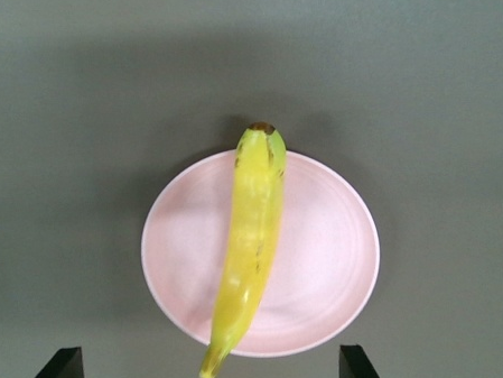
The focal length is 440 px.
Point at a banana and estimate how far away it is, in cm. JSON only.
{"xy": [252, 240], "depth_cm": 31.3}
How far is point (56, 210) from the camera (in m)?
0.39
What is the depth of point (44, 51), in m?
0.34
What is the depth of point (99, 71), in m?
0.34
